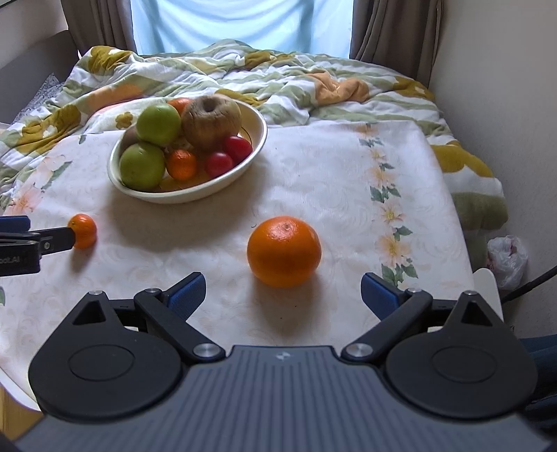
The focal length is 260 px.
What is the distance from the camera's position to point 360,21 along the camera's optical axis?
0.99 metres

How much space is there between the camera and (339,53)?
49.81 inches

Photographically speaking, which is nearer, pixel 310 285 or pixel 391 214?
pixel 310 285

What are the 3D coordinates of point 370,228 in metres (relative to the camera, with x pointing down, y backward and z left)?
(0.014, -0.242, -0.086)

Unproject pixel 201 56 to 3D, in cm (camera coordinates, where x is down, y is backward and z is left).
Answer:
(-73.1, -100.1, 37.2)

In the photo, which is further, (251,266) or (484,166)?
(484,166)

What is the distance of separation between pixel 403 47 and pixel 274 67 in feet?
2.36

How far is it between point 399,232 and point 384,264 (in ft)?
0.14

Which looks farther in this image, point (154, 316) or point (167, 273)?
point (167, 273)

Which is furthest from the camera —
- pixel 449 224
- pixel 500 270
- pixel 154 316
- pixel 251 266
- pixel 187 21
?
pixel 187 21

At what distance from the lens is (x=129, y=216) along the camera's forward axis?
0.24 meters

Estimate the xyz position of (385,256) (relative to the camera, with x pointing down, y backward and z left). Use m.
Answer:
(0.039, -0.221, -0.095)

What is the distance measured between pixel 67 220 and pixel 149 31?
1.56 meters

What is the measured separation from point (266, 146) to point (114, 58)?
1007mm

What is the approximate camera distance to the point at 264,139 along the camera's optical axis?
26.8 centimetres

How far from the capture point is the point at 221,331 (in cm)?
18.0

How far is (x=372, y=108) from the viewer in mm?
749

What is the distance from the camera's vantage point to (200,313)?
0.614 ft

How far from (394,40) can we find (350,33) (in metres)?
0.28

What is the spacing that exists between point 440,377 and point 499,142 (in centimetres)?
90.6

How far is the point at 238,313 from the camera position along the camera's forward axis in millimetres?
189

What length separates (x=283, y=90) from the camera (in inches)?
26.94

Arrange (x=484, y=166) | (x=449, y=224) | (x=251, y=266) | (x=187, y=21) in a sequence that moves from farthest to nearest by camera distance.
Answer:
(x=187, y=21) > (x=484, y=166) > (x=449, y=224) > (x=251, y=266)
